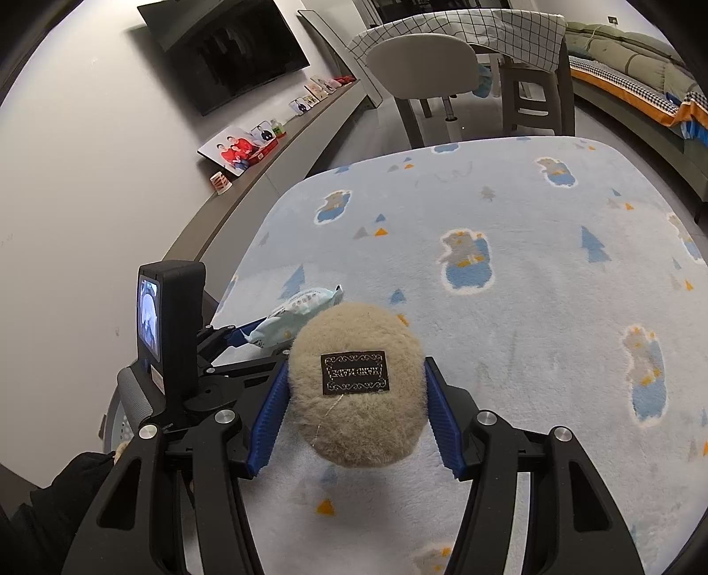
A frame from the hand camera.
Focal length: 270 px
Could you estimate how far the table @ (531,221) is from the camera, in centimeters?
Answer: 24.9 centimeters.
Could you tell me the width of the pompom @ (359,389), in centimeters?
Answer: 5.5 centimeters.
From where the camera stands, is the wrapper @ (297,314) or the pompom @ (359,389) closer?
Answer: The pompom.
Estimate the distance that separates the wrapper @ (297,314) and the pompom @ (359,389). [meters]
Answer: 0.145 meters.
